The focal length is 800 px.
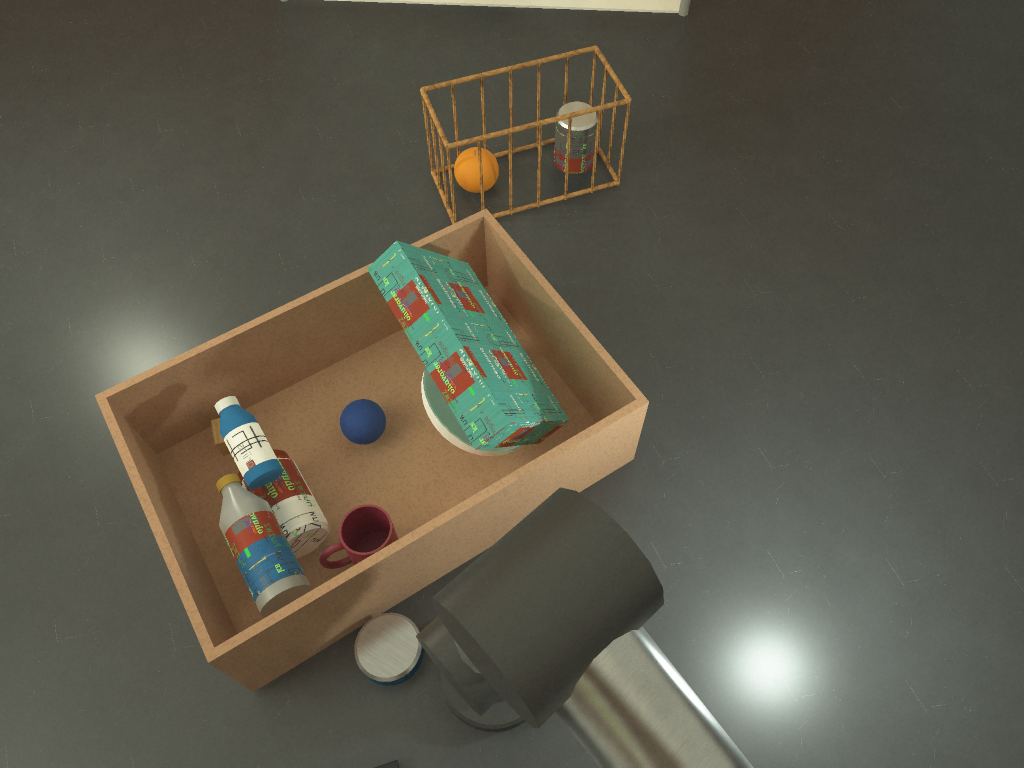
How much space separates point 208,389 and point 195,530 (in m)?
0.199

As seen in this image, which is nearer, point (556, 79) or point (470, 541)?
point (470, 541)

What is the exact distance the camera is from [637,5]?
1.724 m

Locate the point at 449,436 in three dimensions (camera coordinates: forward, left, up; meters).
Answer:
(1.052, 0.082, -0.069)

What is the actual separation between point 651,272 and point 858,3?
0.898 metres

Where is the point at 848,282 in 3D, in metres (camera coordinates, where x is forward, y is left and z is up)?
(1.336, -0.563, 0.170)

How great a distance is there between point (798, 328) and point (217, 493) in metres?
0.931

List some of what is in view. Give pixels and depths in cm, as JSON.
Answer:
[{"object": "box", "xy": [467, 348], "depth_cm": 98.7}, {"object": "ball", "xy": [362, 421], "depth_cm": 113.6}]

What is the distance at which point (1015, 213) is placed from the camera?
55.52 inches

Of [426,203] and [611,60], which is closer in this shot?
[426,203]

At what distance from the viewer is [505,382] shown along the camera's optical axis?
101.4 centimetres

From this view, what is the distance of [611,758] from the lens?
1.693ft

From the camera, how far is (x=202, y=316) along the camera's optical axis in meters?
1.316

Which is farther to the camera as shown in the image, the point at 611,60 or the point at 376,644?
the point at 611,60

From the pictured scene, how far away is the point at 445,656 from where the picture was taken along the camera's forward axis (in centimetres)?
80.0

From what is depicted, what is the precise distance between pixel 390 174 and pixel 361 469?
60.1 cm

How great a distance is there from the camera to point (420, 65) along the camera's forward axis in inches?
64.48

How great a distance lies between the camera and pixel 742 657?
40.37 inches
